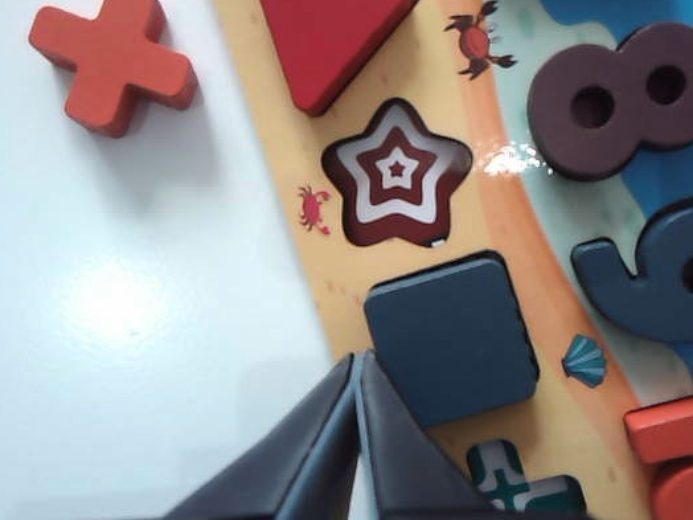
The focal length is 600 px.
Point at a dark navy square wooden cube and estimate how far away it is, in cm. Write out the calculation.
Location: (447, 328)
Edges: (429, 270), (473, 413)
Size in pixels = sqrt((473 - 429)**2 + (413 - 270)**2) = 150 px
Actual size ~ 3.2 cm
Distance from the camera = focal length * actual size / size in pixels = 600 * 3.2 / 150 = 12.8 cm
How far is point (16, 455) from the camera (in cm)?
15.0
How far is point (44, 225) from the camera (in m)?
0.15
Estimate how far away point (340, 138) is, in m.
0.14
